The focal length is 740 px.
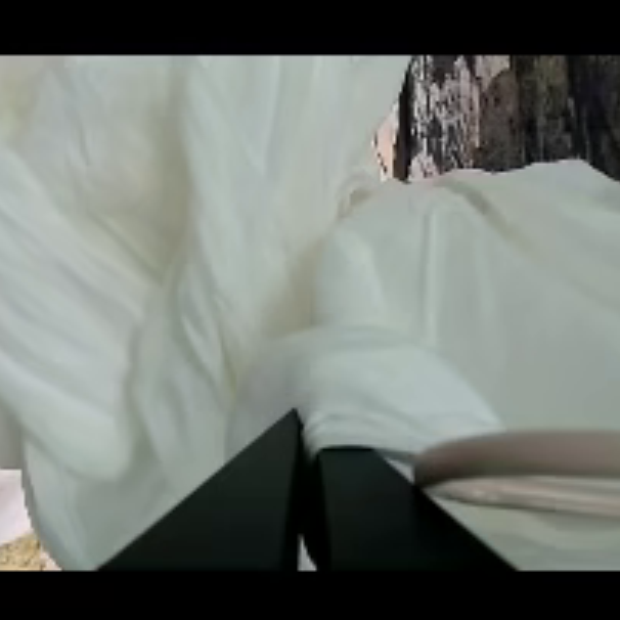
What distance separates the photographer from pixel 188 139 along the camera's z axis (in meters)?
0.301

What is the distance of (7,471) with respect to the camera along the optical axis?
34.4 centimetres

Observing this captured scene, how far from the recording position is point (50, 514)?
1.032ft

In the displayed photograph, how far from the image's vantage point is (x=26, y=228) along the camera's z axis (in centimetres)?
29.8

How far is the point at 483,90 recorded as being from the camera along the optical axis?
43.9 cm

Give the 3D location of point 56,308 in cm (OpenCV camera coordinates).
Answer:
(-10.6, -0.1, 30.6)

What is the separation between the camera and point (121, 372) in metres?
0.316

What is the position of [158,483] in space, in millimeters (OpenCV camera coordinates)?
(-65, 74, 311)

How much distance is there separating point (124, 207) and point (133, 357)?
65 millimetres

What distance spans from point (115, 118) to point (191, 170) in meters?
0.042

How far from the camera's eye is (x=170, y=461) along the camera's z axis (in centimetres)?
30.8

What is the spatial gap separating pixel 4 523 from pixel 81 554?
2.31 inches

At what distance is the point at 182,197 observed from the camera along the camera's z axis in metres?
0.315

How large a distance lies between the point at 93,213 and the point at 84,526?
13.5 centimetres

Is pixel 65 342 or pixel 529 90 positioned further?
pixel 529 90

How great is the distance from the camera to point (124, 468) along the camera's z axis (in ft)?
1.033

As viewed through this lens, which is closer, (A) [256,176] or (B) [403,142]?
(A) [256,176]

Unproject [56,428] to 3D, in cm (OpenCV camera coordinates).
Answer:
(-10.9, 5.1, 31.2)

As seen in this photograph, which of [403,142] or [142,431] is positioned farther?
[403,142]

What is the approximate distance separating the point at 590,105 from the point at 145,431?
0.327 metres

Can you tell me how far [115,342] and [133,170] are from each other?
0.243 feet
